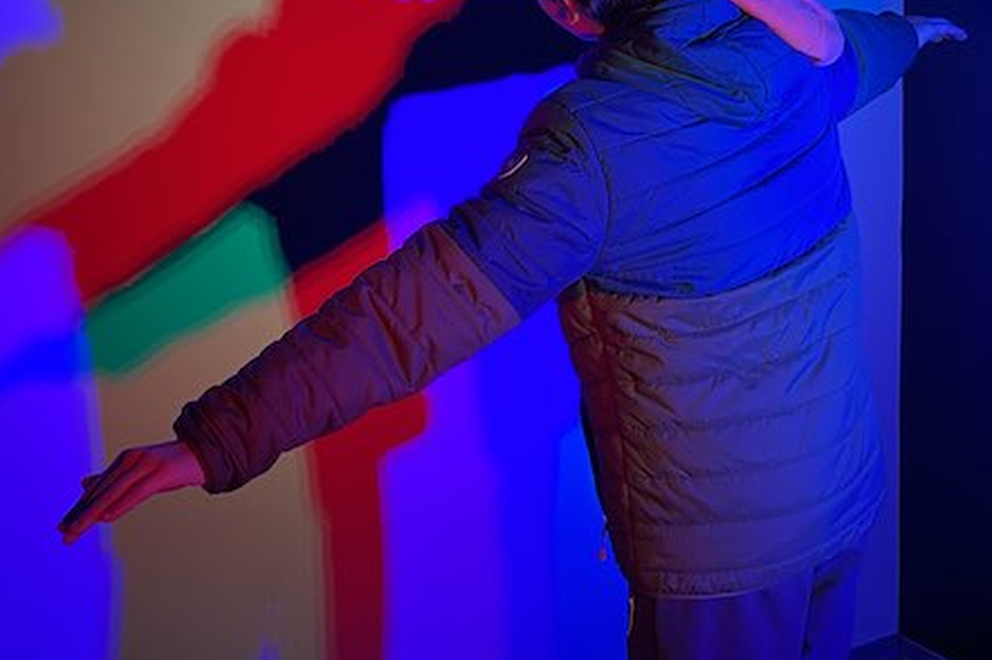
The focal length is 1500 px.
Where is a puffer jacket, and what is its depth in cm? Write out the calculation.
Location: (640, 295)
Edge pixels: (209, 483), (916, 46)
Span in the image = √((916 - 209)² + (483 - 46)²) = 831 px
True span ≈ 85.0 cm
Depth = focal length × true span / span in the image = 1500 × 85.0 / 831 = 153.4 cm
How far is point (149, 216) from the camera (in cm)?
210.2
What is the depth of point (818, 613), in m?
1.668
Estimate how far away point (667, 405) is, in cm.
156.1
